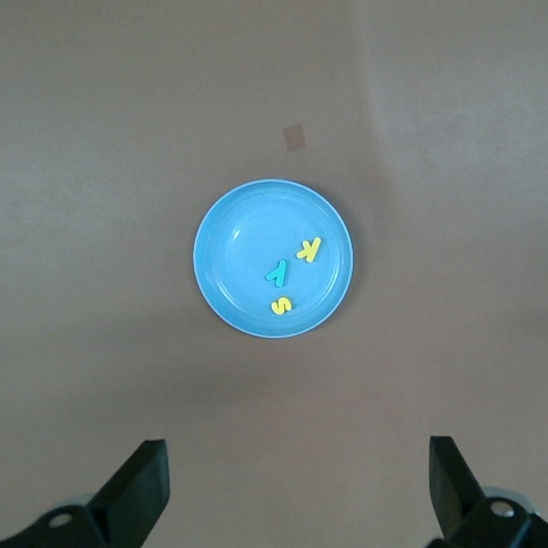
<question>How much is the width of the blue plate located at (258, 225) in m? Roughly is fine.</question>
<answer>about 0.20 m</answer>
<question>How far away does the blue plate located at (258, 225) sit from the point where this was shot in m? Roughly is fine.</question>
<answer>about 0.56 m</answer>
